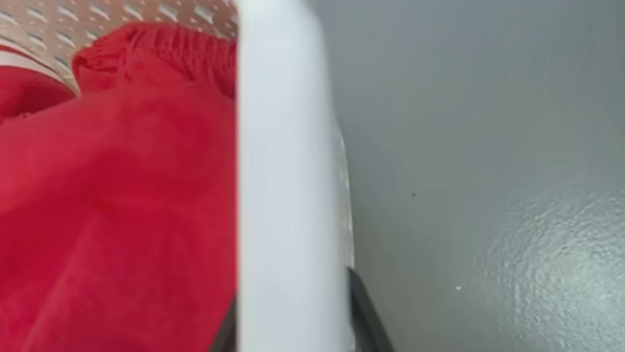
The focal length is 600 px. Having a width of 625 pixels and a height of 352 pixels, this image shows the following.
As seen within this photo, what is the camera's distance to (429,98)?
223 millimetres

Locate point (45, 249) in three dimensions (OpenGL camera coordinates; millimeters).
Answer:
(-69, -19, -147)

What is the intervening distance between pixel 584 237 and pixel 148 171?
14.9cm

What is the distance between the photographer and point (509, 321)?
20.6 cm

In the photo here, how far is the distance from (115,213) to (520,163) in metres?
0.14

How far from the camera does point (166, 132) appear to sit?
15.2cm

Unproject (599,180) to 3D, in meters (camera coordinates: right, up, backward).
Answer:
(0.098, -0.002, -0.209)

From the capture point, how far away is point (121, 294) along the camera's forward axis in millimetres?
136

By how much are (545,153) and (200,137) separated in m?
0.13

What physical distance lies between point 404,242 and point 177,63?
0.10m

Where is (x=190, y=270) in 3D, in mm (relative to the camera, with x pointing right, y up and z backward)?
(-31, -24, -146)

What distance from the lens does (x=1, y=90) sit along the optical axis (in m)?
0.20

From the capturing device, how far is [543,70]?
218 millimetres

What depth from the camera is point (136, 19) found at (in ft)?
0.66

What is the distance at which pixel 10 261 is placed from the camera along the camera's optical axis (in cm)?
14.6

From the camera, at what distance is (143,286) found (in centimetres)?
13.9

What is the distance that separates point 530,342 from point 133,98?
0.503ft

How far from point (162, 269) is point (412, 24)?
0.14m
